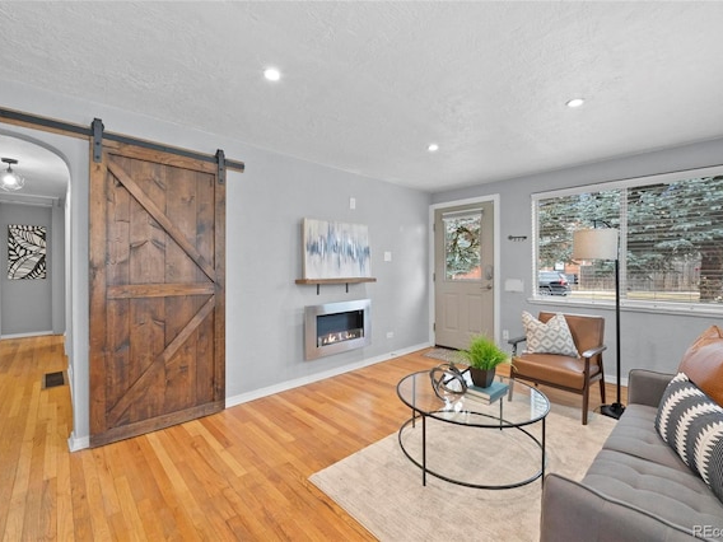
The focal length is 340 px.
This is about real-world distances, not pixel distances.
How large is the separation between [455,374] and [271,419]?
64.6 inches

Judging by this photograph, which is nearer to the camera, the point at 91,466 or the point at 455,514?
the point at 455,514

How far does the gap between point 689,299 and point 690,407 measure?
104 inches

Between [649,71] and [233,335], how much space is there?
3697 millimetres

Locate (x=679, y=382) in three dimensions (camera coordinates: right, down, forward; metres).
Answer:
(1.55, 0.54, 1.64)

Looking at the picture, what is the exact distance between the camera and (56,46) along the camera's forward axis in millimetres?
1904

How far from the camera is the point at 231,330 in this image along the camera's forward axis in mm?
3215

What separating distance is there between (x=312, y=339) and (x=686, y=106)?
3.80 meters

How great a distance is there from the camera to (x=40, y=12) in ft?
5.41

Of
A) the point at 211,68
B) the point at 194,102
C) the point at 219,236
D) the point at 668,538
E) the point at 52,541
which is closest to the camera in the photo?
the point at 668,538

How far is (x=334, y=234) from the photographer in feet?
13.0

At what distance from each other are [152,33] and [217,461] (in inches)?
101

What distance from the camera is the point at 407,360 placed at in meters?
4.65

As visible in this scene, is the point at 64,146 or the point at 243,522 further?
the point at 64,146

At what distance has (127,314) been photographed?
265 centimetres

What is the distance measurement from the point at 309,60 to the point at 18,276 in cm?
736

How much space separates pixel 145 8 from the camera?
162 cm

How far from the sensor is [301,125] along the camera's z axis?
2.90 metres

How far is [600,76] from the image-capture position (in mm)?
2132

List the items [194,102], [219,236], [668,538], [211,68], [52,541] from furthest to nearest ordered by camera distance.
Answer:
[219,236]
[194,102]
[211,68]
[52,541]
[668,538]

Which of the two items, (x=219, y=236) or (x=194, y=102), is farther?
(x=219, y=236)

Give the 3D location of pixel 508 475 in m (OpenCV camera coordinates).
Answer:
(0.89, 1.24, 2.04)

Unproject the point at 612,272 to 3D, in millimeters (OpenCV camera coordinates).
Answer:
(2823, 22, 3767)
